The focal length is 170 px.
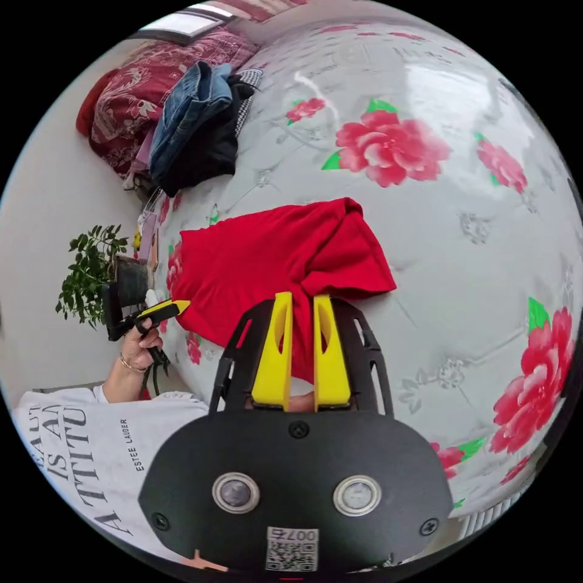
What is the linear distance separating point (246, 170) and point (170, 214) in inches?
16.82

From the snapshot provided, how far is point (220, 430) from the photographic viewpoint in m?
0.042

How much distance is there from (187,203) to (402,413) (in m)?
0.666

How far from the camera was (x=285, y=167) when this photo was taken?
0.231 m

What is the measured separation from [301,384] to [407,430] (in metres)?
0.197

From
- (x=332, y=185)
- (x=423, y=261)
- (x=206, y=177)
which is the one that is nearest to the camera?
(x=423, y=261)

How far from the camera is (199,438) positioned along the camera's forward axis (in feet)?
0.128

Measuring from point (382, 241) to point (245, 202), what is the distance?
0.795 ft

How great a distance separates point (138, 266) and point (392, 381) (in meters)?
0.919

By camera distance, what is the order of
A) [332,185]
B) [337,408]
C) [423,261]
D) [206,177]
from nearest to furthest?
1. [337,408]
2. [423,261]
3. [332,185]
4. [206,177]

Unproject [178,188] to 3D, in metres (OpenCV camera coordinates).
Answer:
(-0.360, -0.349, 0.417)

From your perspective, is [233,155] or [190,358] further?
[190,358]

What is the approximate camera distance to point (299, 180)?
0.218 meters

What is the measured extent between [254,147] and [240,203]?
138 mm

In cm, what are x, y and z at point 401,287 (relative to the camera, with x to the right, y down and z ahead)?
(11.6, -0.9, 15.5)

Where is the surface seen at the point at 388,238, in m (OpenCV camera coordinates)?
(0.107, -0.062, 0.160)

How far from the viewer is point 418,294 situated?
5.73 inches

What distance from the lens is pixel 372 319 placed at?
0.562 ft

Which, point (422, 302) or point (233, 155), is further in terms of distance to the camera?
point (233, 155)

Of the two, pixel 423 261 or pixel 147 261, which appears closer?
pixel 423 261

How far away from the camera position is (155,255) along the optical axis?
0.582 meters

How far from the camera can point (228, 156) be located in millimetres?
273

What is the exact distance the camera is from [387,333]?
16.2cm
